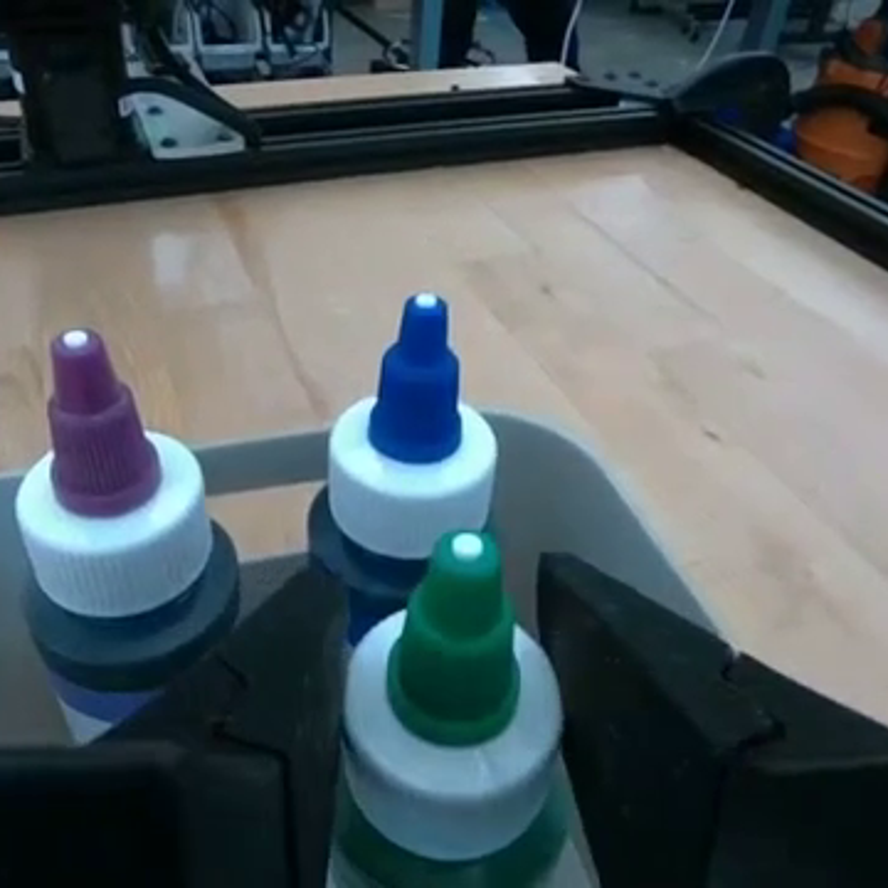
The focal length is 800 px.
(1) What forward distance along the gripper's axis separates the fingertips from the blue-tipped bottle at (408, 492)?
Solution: roughly 0.6 in
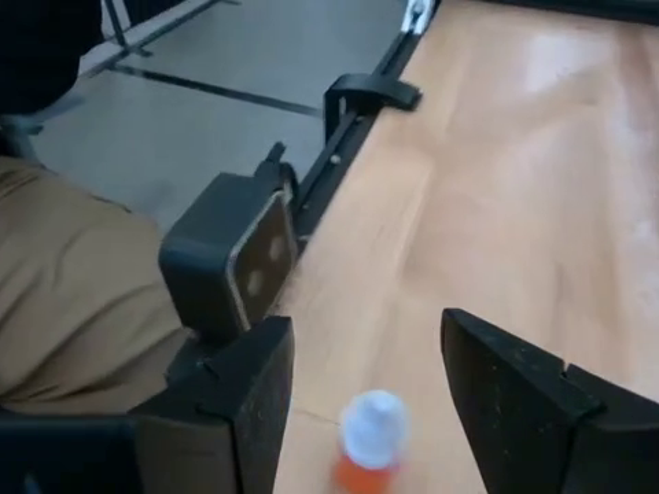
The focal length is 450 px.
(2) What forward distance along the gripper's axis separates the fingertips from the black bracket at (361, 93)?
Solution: roughly 8.7 in
